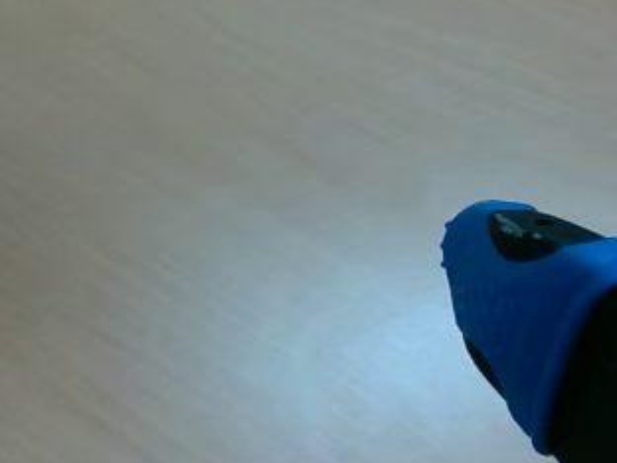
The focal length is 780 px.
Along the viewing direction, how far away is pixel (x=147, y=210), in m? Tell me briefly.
The camera sees pixel (x=147, y=210) at a depth of 0.310 m.

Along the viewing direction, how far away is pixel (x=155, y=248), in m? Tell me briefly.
The camera sees pixel (x=155, y=248) at a depth of 0.303 m.

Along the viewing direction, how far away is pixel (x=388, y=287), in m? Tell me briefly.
The camera sees pixel (x=388, y=287) at a depth of 0.320 m.

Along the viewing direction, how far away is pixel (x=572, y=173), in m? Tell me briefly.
The camera sees pixel (x=572, y=173) at a depth of 0.367 m.

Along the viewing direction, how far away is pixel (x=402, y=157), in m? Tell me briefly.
The camera sees pixel (x=402, y=157) at a depth of 0.350 m.

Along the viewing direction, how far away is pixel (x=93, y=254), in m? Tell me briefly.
The camera sees pixel (x=93, y=254) at a depth of 0.296 m.

